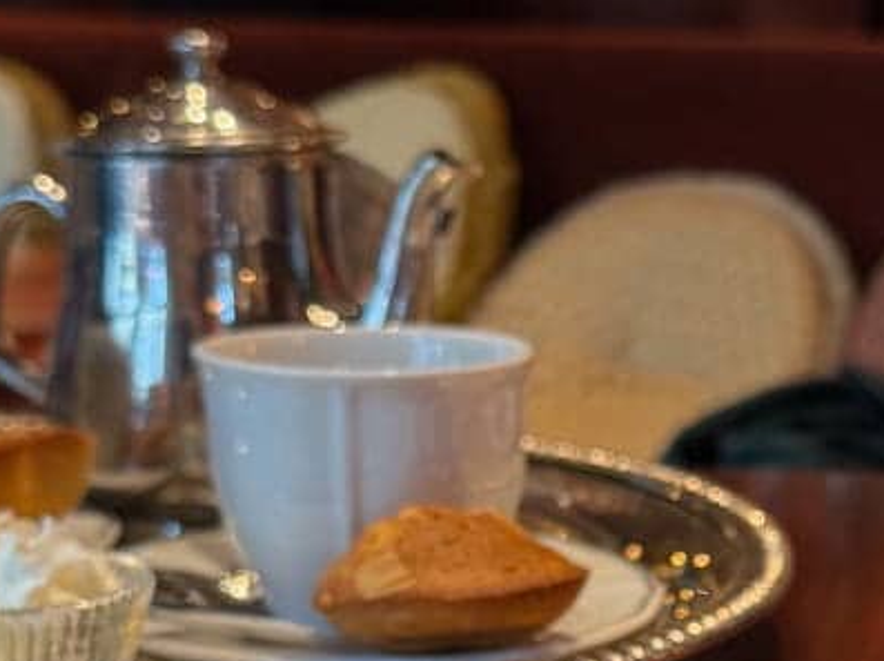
Q1. Hey, how wide's the white ceramic teacup at (355, 437) in centimeters? A rough figure will do. Digits only.
A1. 7

Q2. I need to know which is nearer the camera, the white ceramic teacup at (355, 437) or the silver teapot at (199, 252).
A2. white ceramic teacup

